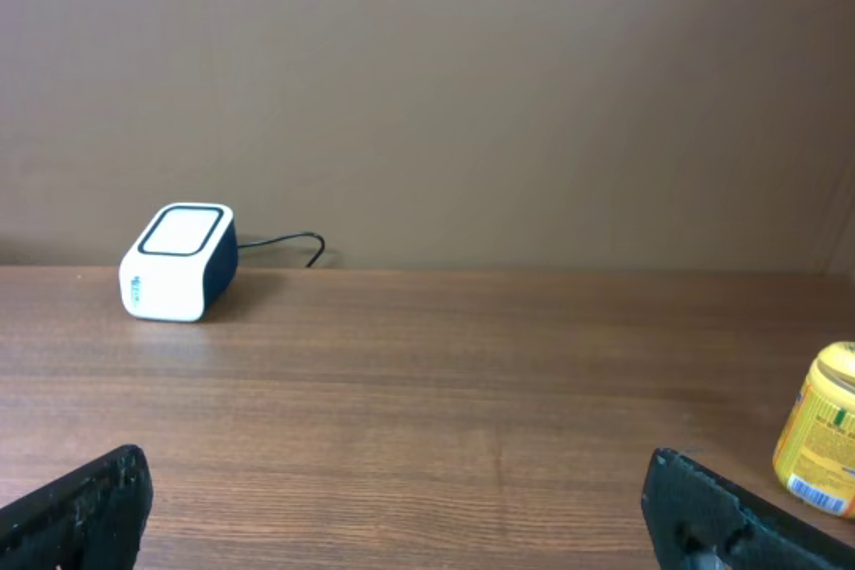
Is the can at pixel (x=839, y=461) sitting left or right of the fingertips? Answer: right
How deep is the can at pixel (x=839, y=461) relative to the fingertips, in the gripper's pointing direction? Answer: 158 millimetres
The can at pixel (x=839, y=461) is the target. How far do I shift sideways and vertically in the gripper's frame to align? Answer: 258 millimetres right and 147 millimetres down
